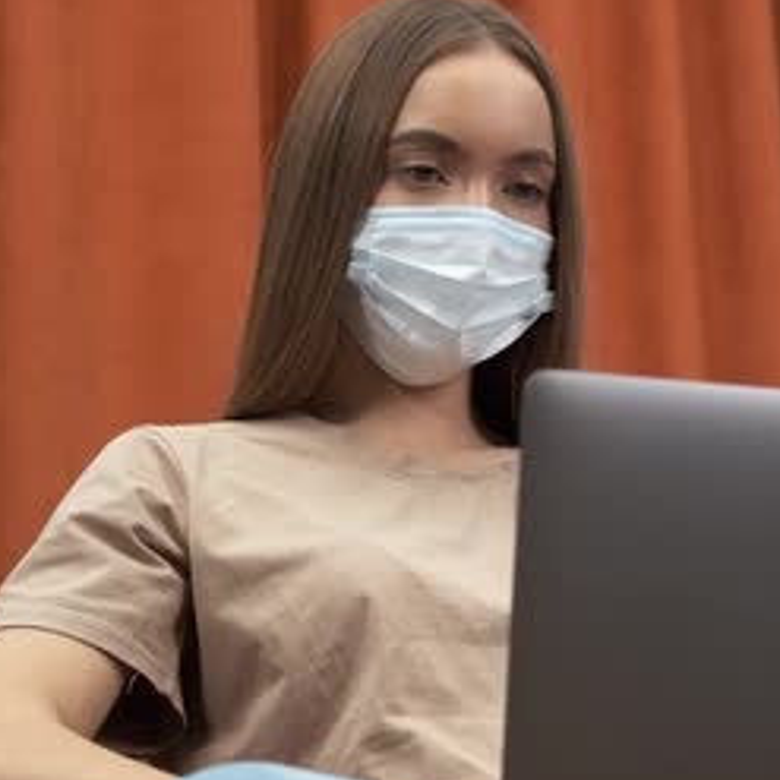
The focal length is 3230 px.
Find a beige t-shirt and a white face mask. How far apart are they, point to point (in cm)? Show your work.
Beige t-shirt: at (288, 604), depth ≈ 181.4 cm
White face mask: at (443, 288), depth ≈ 194.1 cm
Difference across the image ≈ 20.1 cm
Depth difference = 194.1 - 181.4 = 12.7 cm
Straight-line distance = sqrt(difference across the image^2 + depth difference^2) = sqrt(20.1^2 + 12.7^2) = 23.8 cm
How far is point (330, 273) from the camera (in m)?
1.951
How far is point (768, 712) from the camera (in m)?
1.448
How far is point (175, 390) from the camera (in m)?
2.365
